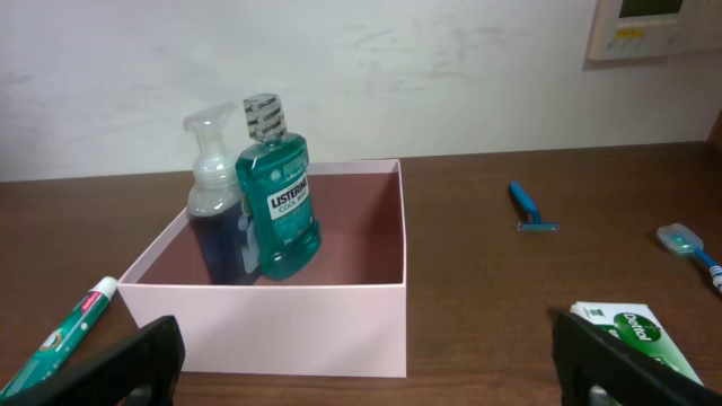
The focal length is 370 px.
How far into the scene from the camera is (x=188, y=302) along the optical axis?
9.32 inches

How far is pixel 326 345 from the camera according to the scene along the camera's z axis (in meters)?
0.250

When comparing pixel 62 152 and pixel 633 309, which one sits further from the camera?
pixel 62 152

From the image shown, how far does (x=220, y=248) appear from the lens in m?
0.327

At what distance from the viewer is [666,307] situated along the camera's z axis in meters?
0.306

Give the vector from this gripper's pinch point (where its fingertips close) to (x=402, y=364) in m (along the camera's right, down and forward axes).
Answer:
(0.032, 0.080, 0.162)

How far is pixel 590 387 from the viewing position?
80mm

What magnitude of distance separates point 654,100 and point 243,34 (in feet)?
2.109

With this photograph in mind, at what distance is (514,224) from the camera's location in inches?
16.82

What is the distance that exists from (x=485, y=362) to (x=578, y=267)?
0.513ft

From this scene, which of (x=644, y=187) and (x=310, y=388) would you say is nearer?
(x=310, y=388)

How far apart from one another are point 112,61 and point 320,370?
22.25 inches

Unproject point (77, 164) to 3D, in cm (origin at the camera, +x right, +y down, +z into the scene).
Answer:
(-49.8, -6.7, 64.4)

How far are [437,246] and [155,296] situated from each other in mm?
274

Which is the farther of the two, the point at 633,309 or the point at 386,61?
the point at 386,61

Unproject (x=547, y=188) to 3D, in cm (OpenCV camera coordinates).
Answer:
(25.8, -1.7, 49.5)

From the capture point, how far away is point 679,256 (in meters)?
0.359

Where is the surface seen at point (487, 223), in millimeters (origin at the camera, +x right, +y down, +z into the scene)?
(155, 26, 434)

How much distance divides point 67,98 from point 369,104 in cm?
48.9

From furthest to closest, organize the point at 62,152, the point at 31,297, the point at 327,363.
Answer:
1. the point at 62,152
2. the point at 31,297
3. the point at 327,363

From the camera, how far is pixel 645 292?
321 mm

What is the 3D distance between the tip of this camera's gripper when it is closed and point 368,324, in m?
0.147

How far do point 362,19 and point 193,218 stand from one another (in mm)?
374

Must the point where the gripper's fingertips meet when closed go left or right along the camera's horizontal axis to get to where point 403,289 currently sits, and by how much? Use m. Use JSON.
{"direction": "right", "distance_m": 0.027}

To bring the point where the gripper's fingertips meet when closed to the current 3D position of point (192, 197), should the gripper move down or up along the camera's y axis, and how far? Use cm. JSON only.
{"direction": "up", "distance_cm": 3.8}

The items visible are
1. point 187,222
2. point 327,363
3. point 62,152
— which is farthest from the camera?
point 62,152

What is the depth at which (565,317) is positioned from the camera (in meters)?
0.089
